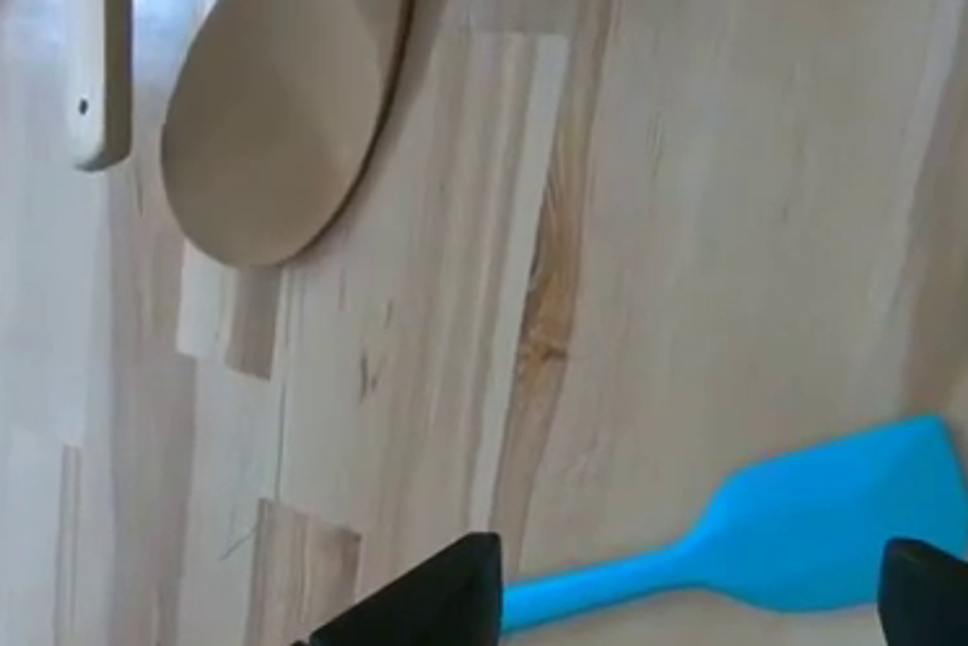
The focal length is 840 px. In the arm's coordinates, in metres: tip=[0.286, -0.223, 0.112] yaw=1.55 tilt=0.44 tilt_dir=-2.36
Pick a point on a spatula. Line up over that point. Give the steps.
Spatula: at (836, 520)
Spot straight below the gripper: (786, 494)
Error right in the image ≈ 0.012 m
Error up in the image ≈ -0.006 m
Image right, in the arm's axes = (cos(yaw), sin(yaw)) = (cos(1.55), sin(1.55)) = (0.021, 1.000)
Image up, in the arm's axes = (-sin(yaw), cos(yaw)) = (-1.000, 0.021)
Move = error right × image right + error up × image up = 0.012 × (0.021, 1.000) + (-0.006) × (-1.000, 0.021) = (0.006, 0.012) m
New position = tip + move = (0.286, -0.223) + (0.006, 0.012) = (0.292, -0.211) m
Length of the move = √(0.006² + 0.012²) = 0.013 m
Lined up before the move (within 0.02 m)? 0.013 < 0.02, so yes
